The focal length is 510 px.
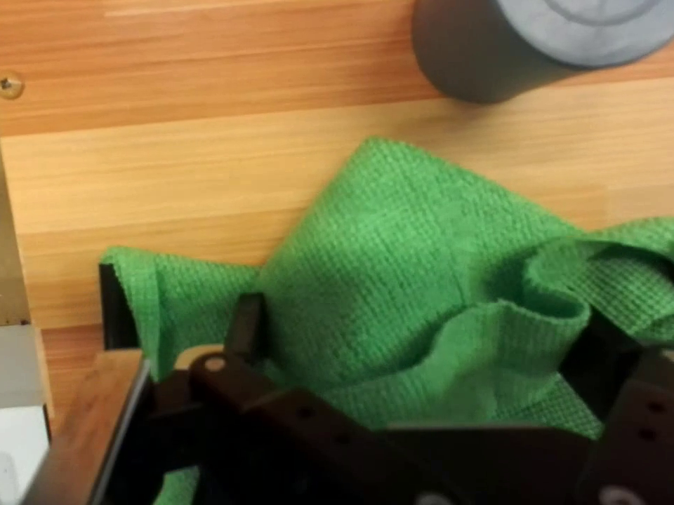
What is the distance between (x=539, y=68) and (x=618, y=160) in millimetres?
85

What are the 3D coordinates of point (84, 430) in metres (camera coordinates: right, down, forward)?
(-0.045, 0.032, 0.090)

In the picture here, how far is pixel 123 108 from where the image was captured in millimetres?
171

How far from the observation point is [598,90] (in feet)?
0.586

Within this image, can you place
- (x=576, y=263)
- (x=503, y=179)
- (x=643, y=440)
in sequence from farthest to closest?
(x=503, y=179), (x=576, y=263), (x=643, y=440)

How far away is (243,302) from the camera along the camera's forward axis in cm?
14.7

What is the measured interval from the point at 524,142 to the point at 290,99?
0.082 meters

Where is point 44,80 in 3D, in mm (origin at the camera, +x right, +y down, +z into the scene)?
(-97, -57, 168)

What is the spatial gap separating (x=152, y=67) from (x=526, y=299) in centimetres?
14.0

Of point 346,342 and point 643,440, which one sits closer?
point 643,440

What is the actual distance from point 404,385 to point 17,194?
5.70 inches

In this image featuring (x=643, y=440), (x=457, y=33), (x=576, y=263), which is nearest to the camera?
(x=643, y=440)

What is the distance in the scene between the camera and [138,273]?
6.33 inches

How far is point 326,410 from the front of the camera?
9.1 cm

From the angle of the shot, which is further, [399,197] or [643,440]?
[399,197]

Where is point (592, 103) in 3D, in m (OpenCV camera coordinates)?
(0.087, -0.051, 0.179)

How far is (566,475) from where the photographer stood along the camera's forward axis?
85 millimetres

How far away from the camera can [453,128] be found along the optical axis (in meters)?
0.179

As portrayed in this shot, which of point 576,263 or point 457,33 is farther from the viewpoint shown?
point 576,263

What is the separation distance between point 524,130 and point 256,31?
3.79 inches

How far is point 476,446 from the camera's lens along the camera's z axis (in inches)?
3.61

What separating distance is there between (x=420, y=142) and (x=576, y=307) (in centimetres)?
7.3

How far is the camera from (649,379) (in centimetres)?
10.9
